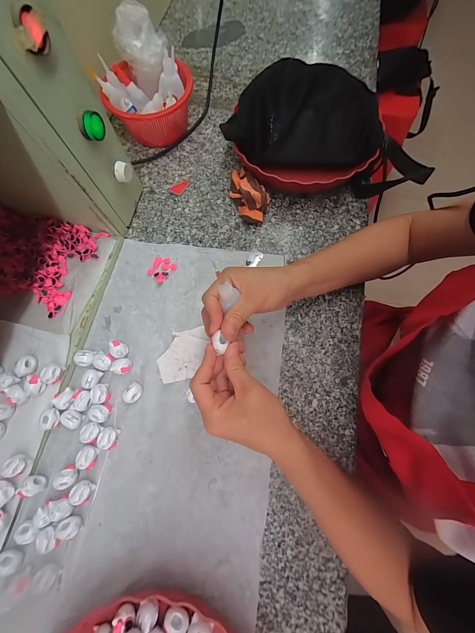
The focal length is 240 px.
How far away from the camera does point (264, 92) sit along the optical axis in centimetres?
36.3

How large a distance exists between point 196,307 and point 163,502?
253 mm

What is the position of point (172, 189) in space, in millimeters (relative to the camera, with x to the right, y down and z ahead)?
(-115, -223, 431)

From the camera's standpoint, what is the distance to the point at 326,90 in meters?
0.371

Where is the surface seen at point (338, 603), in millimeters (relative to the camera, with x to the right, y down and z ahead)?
(112, 319, 271)

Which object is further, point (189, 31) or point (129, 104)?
point (189, 31)

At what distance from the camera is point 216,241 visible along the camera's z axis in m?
0.402

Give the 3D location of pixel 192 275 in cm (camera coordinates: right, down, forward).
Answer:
(-7.1, -6.5, 38.6)

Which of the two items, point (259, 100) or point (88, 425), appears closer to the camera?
point (88, 425)

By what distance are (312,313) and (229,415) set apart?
0.689ft

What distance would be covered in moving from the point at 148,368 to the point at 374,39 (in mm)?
828

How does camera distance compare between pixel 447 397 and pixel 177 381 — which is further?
pixel 177 381

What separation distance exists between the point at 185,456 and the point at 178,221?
0.358 meters

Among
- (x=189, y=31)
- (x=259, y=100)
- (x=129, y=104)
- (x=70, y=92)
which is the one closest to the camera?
(x=70, y=92)

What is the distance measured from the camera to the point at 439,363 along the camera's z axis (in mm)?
207

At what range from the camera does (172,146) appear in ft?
1.524

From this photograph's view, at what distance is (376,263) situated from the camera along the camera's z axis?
329mm

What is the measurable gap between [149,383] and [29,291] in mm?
228

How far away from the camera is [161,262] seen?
1.278 ft

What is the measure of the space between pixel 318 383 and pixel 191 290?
0.229 meters

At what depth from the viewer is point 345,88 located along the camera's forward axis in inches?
14.59

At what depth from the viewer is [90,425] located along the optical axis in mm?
313

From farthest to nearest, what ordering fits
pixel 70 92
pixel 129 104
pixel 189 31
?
pixel 189 31 → pixel 129 104 → pixel 70 92
